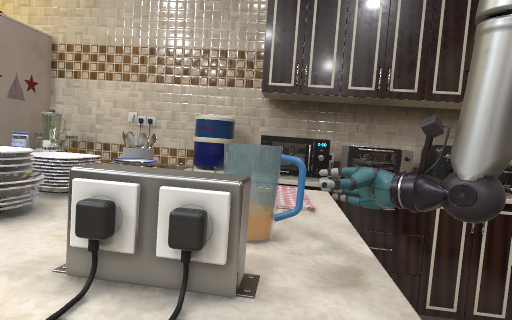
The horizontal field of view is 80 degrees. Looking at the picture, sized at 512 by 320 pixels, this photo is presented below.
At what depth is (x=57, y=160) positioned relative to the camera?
834 mm

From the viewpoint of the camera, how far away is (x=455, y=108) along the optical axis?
2406 millimetres

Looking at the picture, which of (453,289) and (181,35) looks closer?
(453,289)

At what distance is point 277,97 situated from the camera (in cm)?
250.9

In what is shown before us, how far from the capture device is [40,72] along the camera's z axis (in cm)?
272.9

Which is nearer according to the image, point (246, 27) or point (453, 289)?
point (453, 289)

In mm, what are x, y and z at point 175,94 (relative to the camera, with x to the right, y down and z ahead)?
(-713, -580, 2717)

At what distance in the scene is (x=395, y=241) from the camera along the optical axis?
1.991 meters

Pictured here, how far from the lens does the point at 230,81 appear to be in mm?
2651

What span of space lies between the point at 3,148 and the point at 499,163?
973 mm

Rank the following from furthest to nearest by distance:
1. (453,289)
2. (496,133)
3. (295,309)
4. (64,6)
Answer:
1. (64,6)
2. (453,289)
3. (496,133)
4. (295,309)

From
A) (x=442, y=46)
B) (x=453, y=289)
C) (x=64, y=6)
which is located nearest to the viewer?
(x=453, y=289)

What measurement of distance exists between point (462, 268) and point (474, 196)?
197.1 centimetres

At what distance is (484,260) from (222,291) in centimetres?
220.9

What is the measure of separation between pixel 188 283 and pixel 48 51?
3.239 m

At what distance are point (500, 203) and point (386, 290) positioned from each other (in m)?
0.185

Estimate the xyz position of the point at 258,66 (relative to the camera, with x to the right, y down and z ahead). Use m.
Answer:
(0.021, -0.798, 2.616)

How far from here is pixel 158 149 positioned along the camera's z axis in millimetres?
2761

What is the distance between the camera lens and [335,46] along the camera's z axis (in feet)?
7.221

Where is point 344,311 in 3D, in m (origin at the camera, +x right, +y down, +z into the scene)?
(0.102, 0.174, 0.352)

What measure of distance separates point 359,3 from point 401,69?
1.817 ft

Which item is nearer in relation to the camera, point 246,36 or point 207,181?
point 207,181

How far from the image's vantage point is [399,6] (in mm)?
2136
